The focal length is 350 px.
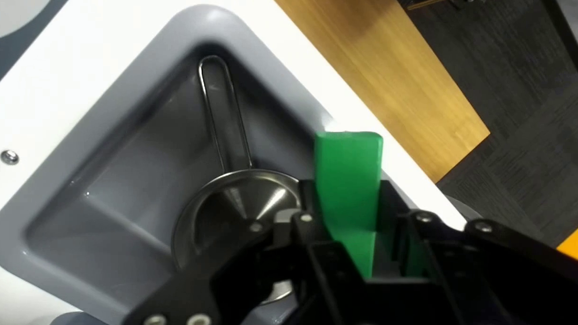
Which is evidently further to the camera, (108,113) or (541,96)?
(541,96)

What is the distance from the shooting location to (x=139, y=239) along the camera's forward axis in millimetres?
273

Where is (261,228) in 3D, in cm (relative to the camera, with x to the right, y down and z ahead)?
(-0.9, 2.3, 11.9)

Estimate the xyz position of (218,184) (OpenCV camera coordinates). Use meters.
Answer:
(-0.052, 0.016, 0.258)

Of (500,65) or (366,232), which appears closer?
(366,232)

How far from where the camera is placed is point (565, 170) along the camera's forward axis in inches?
53.99

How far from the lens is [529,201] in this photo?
1.390m

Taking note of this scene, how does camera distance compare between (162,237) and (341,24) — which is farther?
(341,24)

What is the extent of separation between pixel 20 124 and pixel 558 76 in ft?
5.016

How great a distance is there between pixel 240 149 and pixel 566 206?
5.506ft

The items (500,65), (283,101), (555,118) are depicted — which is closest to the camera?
(283,101)

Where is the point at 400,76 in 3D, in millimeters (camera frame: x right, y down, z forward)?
(240, -186, 753)

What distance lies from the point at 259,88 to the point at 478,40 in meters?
1.171

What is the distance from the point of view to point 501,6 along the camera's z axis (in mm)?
1104

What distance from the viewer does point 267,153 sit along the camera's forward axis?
0.261 metres

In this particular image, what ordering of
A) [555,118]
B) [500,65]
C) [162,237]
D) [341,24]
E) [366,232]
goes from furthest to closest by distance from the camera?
[555,118] → [500,65] → [341,24] → [162,237] → [366,232]

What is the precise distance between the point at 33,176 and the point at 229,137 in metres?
0.117

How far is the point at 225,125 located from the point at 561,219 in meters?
1.710

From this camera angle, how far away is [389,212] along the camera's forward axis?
148 mm

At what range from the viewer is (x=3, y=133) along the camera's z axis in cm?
17.2

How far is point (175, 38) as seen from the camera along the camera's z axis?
169mm

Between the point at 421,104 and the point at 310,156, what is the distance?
60.5 cm

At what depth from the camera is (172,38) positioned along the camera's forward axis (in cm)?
16.9
